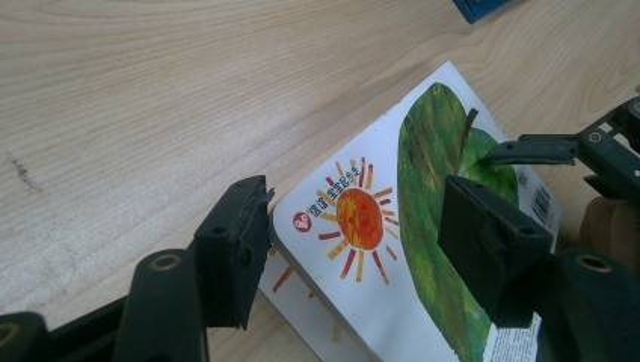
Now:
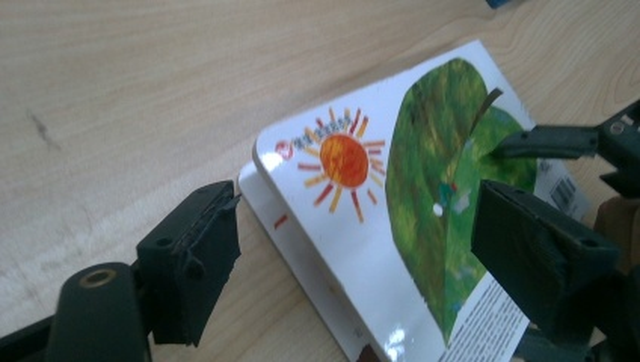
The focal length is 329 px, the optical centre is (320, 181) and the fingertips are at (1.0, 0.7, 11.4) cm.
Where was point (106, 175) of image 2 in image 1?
[87, 215]
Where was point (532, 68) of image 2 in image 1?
[508, 82]
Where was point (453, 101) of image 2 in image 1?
[440, 130]
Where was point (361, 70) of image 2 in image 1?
[339, 94]
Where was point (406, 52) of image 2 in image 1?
[383, 72]
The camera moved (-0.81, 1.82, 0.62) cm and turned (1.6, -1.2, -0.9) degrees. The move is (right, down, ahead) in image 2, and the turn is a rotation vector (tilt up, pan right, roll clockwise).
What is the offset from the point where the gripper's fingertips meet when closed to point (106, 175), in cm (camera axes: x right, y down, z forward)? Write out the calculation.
Match in image 1: (87, 215)
Lens distortion: small
With the camera's turn undone = (87, 215) rotated by (-1.6, 1.2, 0.9) degrees = (96, 220)
Parallax in y = 220 - 175 = 45 px
Pixels from centre = 220 - 181 = 39 px
Depth = (focal length * move down - pixels from centre * move ahead) / parallax = (329 * 1.82 - 39 * 0.62) / 45 = (598.78 - 24.18) / 45 = 574.6 / 45 = 12.8 cm
Right of the camera = (x - centre x) * depth / focal length = (106 - 320) * 12.8 / 329 = -8.3 cm
Down from the camera = (y - centre y) * depth / focal length = (175 - 181) * 12.8 / 329 = -0.2 cm
Offset = (right, down, depth) - fingertips = (-8.3, -0.2, 12.8) - (1.0, 0.7, 11.4) = (-9.3, -0.9, 1.4) cm
Between the fingers? no
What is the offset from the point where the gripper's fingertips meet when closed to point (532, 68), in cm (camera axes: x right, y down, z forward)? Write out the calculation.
Match in image 1: (508, 82)
Lens distortion: small
With the camera's turn undone = (508, 82) rotated by (-1.6, 1.2, 0.9) degrees = (517, 94)
Parallax in y = 94 - 68 = 26 px
Pixels from centre = 94 - 181 = -87 px
Depth = (focal length * move down - pixels from centre * move ahead) / parallax = (329 * 1.82 - (-87) * 0.62) / 26 = (598.78 - (-53.94)) / 26 = 652.72 / 26 = 25.1 cm
Right of the camera = (x - centre x) * depth / focal length = (532 - 320) * 25.1 / 329 = 16.2 cm
Down from the camera = (y - centre y) * depth / focal length = (68 - 181) * 25.1 / 329 = -8.6 cm
Offset = (right, down, depth) - fingertips = (16.2, -8.6, 25.1) - (1.0, 0.7, 11.4) = (15.2, -9.3, 13.7) cm
Between the fingers? no
